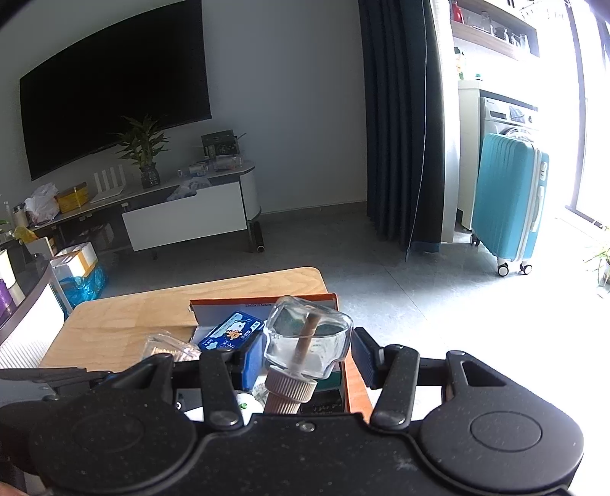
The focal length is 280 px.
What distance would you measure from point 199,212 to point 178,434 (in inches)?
50.15

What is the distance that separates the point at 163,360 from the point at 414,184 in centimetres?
120.1

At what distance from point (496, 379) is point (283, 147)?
164.0 centimetres

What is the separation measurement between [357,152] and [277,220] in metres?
0.648

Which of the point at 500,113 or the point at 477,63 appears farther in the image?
the point at 477,63

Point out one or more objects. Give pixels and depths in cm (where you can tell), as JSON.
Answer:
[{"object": "teal suitcase", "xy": [509, 202], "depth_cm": 95.8}, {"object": "glass bottle", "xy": [308, 338]}]

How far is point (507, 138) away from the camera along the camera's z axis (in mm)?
899

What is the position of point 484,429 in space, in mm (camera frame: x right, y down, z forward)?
(39, 35, 46)

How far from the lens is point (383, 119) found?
46.88 inches

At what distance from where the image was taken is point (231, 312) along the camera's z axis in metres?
0.415

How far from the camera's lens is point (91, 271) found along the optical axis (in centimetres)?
117.4

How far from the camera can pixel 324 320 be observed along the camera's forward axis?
0.432 ft

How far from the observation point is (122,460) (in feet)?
0.118

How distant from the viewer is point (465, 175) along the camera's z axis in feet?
4.496

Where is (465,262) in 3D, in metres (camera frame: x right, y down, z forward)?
(0.759, -0.034, 1.224)

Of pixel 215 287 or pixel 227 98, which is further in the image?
pixel 227 98

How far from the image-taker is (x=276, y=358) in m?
0.123

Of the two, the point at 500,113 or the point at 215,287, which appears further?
the point at 500,113
